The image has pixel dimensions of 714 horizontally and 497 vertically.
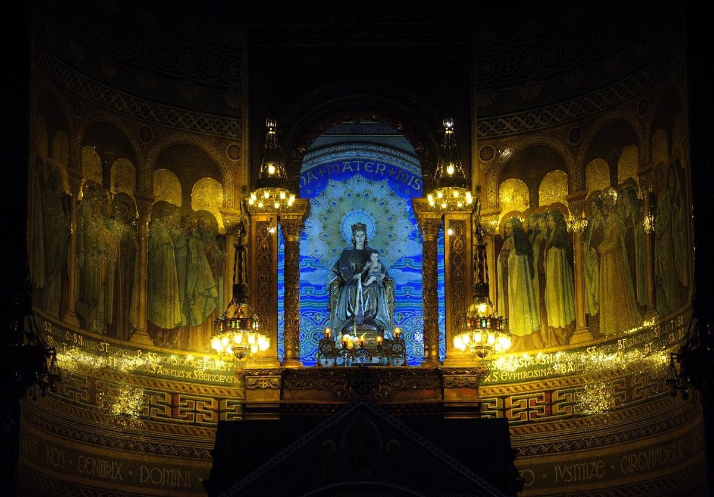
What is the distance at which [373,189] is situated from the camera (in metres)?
31.7

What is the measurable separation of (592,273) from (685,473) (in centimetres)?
442

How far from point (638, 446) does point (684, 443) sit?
122cm

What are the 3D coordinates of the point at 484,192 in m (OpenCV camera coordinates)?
(2.34, -1.04, 28.67)

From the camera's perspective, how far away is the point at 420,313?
31031mm

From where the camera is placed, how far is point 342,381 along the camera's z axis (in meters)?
27.3

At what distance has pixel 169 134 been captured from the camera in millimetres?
28297

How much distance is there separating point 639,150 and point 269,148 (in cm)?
660

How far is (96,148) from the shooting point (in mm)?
27188

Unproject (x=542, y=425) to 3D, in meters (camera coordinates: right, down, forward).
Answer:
(3.24, 3.09, 27.16)

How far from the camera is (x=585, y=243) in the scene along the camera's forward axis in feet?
90.8

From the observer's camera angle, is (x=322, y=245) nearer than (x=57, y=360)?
No

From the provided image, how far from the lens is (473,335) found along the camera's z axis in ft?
87.7

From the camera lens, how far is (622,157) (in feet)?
89.4

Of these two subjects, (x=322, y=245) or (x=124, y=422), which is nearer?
(x=124, y=422)

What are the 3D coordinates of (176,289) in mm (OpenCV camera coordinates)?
(-3254, 745, 28000)

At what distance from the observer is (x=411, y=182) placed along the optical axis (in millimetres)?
31812

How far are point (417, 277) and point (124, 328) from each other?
686 cm

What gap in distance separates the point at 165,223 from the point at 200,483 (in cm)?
475

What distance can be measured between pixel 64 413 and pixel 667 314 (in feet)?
32.7
